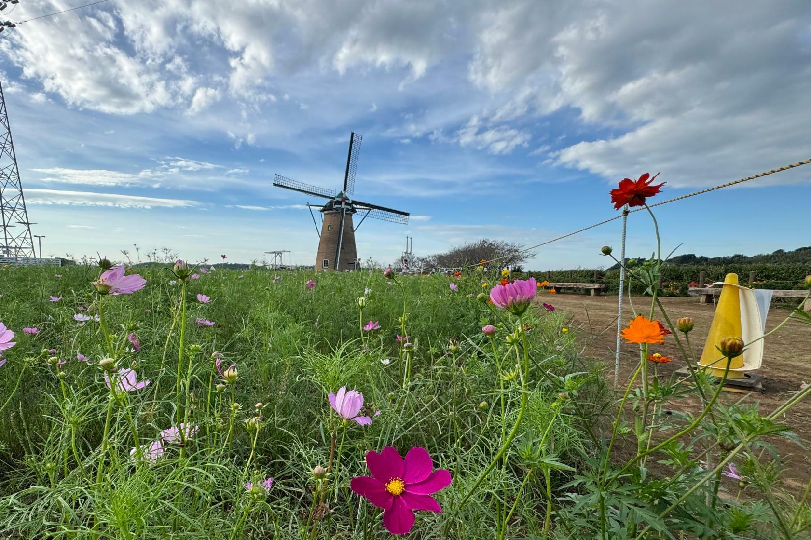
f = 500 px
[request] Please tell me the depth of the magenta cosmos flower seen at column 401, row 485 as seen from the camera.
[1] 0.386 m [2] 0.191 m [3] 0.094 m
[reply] [1] 0.386 m
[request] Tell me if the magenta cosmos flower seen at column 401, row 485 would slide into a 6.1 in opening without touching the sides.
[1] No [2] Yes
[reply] [2] Yes
